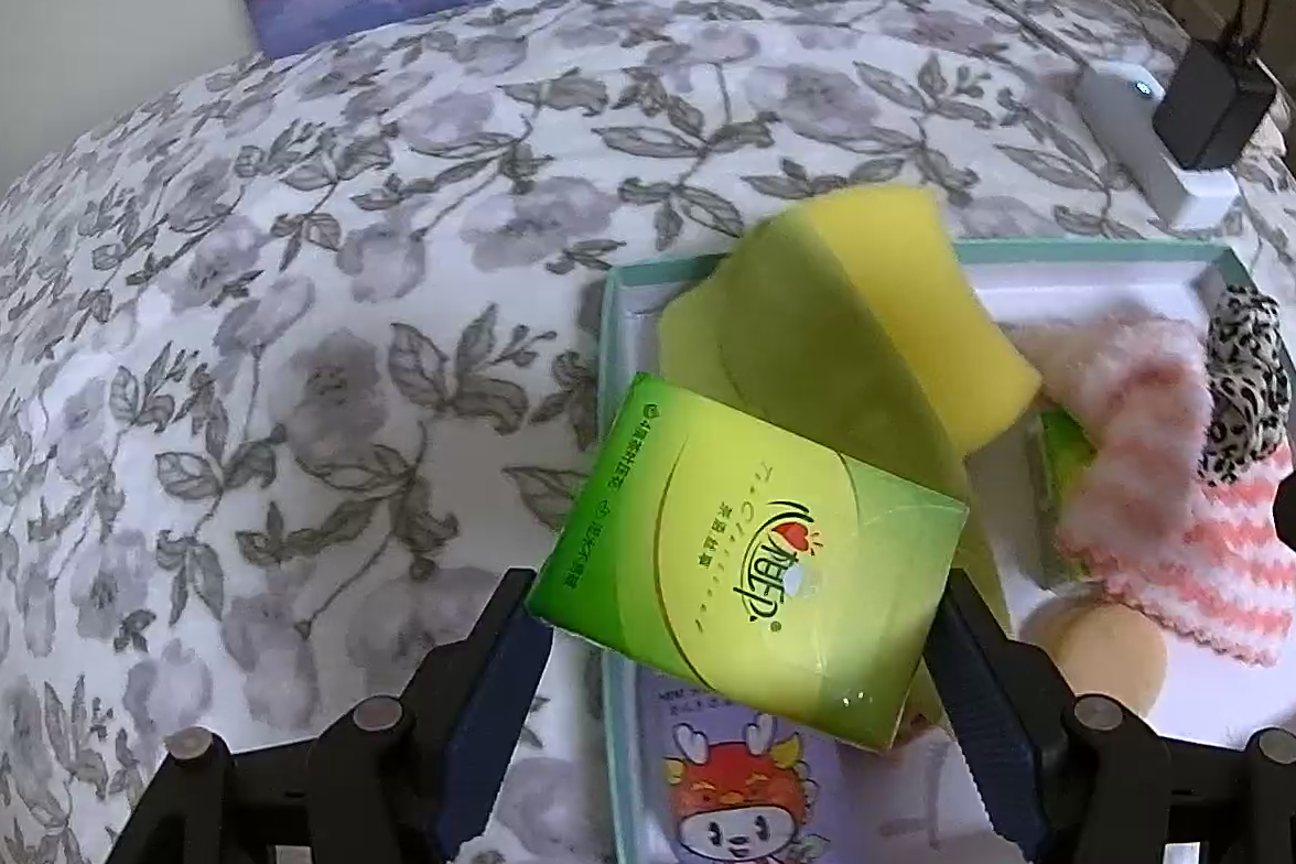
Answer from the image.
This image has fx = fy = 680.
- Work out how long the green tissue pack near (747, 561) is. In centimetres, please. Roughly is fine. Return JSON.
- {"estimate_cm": 6}
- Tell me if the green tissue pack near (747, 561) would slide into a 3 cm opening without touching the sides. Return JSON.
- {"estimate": false}
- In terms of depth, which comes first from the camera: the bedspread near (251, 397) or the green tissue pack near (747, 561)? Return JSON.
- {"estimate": "green tissue pack"}
